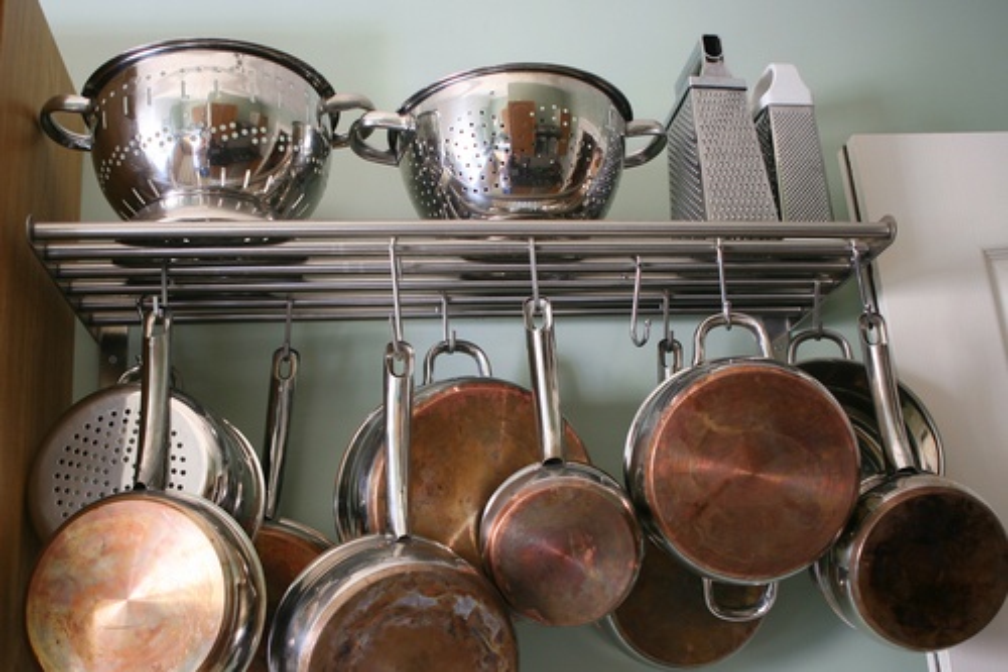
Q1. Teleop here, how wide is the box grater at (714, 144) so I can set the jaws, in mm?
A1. Best guess: 104 mm.

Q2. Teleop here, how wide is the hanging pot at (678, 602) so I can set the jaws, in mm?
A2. Best guess: 183 mm.

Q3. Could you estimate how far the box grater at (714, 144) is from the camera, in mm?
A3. It's roughly 1906 mm from the lens.

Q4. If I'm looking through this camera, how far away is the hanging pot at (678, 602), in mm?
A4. Looks like 1891 mm.

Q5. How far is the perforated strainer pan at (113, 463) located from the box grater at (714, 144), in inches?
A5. 30.2 in or so.

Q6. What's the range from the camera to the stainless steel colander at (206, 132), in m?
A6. Its depth is about 1.703 m.

